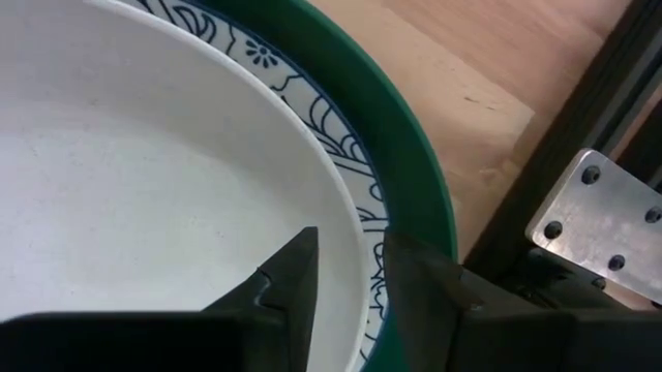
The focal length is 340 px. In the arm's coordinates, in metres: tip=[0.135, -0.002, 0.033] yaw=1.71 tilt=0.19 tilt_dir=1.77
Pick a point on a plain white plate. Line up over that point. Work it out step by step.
Plain white plate: pixel (136, 177)
Where the gripper would land: (344, 210)
Gap right in the picture ~ -0.078 m
Gap up in the picture ~ 0.013 m
Picture right, in the arm's axes = (cos(yaw), sin(yaw)) = (cos(1.71), sin(1.71)) = (-0.139, 0.990)
Picture up, in the arm's axes = (-sin(yaw), cos(yaw)) = (-0.990, -0.139)
Move = gap right * picture right + gap up * picture up = -0.078 * (-0.139, 0.990) + 0.013 * (-0.990, -0.139) = (-0.002, -0.079) m
Target = tip + move = (0.135, -0.002) + (-0.002, -0.079) = (0.133, -0.081) m
Length of the move = sqrt((-0.002)**2 + (-0.079)**2) = 0.079 m
Lined up before the move (within 0.02 m)? 0.079 >= 0.02, so no
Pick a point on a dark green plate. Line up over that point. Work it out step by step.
Dark green plate: pixel (398, 134)
Where the gripper would land: (344, 210)
Gap right in the picture ~ 0.022 m
Gap up in the picture ~ 0.028 m
Picture right, in the arm's axes = (cos(yaw), sin(yaw)) = (cos(1.71), sin(1.71)) = (-0.139, 0.990)
Picture up, in the arm's axes = (-sin(yaw), cos(yaw)) = (-0.990, -0.139)
Move = gap right * picture right + gap up * picture up = 0.022 * (-0.139, 0.990) + 0.028 * (-0.990, -0.139) = (-0.031, 0.018) m
Target = tip + move = (0.135, -0.002) + (-0.031, 0.018) = (0.104, 0.016) m
Length of the move = sqrt((-0.031)**2 + 0.018**2) = 0.036 m
Lined up before the move (within 0.02 m)? 0.036 >= 0.02, so no
